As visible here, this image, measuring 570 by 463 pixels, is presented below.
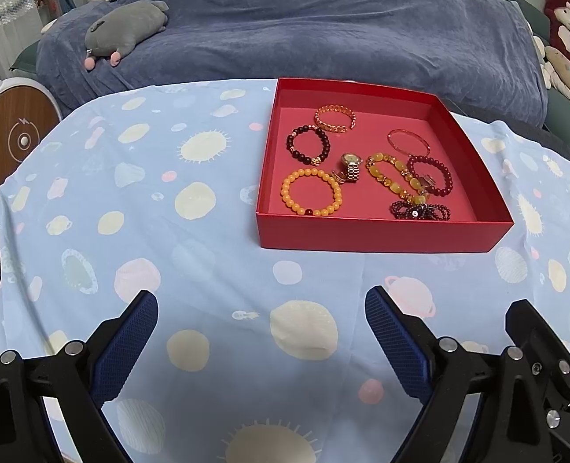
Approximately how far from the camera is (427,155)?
0.311 m

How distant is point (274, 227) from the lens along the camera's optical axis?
20.7cm

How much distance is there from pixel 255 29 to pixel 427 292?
102.8 cm

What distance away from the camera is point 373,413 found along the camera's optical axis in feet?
0.508

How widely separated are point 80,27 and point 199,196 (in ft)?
3.897

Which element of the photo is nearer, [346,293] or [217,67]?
[346,293]

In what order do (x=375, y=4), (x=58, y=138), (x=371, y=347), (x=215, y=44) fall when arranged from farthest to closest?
(x=375, y=4) > (x=215, y=44) > (x=58, y=138) > (x=371, y=347)

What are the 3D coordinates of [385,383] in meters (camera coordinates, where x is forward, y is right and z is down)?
(0.168, 0.076, 0.113)

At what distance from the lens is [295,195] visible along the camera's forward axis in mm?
269

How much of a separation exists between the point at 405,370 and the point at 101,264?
0.860ft

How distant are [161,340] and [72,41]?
4.022 ft

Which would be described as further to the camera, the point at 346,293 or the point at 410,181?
the point at 410,181

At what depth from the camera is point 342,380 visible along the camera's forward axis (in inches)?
6.74

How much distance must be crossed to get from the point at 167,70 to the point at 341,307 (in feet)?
3.034

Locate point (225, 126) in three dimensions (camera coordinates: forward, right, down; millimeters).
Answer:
(344, -80, -143)

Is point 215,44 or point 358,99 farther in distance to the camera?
point 215,44

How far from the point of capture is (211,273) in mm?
220

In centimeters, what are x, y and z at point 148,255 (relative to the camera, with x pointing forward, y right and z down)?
(22.8, -12.6, 2.4)

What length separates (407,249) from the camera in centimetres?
22.5

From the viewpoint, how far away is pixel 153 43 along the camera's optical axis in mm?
776

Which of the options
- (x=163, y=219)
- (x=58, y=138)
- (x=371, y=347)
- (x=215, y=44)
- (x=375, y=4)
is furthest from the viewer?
(x=375, y=4)

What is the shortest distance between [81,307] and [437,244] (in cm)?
33.0

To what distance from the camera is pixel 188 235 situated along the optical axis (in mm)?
242
